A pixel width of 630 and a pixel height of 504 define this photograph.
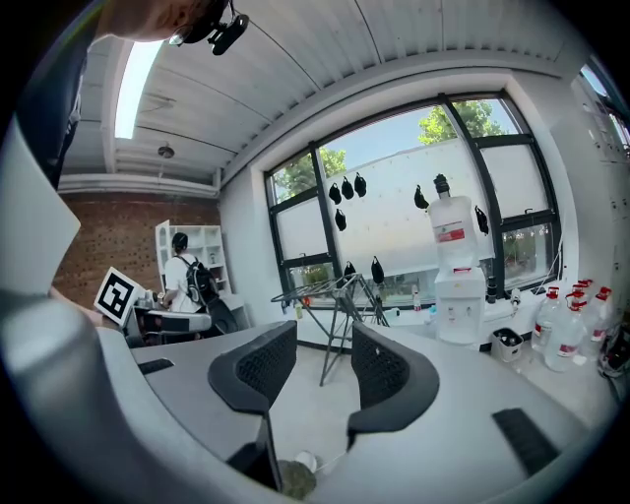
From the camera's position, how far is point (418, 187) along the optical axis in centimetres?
125.8

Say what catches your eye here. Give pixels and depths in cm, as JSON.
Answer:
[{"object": "rack", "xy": [339, 290], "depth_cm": 88.0}]

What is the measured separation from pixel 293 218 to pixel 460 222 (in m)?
1.819

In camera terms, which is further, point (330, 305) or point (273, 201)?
point (273, 201)

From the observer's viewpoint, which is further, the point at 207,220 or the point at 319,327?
the point at 207,220

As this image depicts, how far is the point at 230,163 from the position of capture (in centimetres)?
204.5

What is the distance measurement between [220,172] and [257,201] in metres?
1.140

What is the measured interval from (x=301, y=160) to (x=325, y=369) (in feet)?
7.869

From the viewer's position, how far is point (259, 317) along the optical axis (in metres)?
2.134

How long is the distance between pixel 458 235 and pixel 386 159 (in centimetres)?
114.8

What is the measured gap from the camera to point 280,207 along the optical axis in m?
2.058

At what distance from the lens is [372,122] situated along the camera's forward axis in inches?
53.91

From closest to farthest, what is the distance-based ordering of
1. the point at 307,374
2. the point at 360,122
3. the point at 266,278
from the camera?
the point at 307,374
the point at 360,122
the point at 266,278

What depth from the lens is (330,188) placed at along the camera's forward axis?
1701 mm

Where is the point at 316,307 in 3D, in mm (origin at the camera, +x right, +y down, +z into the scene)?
(-89, 774, 1945)

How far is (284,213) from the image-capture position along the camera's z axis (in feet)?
6.838

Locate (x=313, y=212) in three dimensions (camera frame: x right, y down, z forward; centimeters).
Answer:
(-11.9, -48.9, 184.1)

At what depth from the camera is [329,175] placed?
1.731 meters
